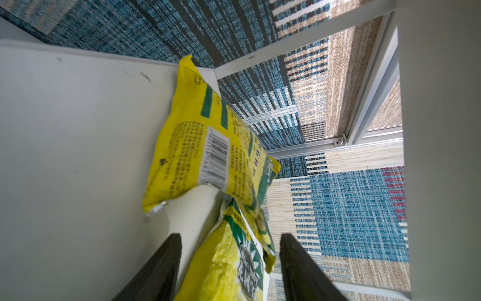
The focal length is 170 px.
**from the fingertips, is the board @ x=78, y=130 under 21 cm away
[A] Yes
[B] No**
A

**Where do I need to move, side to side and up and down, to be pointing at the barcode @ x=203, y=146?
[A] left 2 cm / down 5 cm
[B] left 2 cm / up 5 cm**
B

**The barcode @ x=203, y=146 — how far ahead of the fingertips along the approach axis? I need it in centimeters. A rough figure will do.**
2 cm

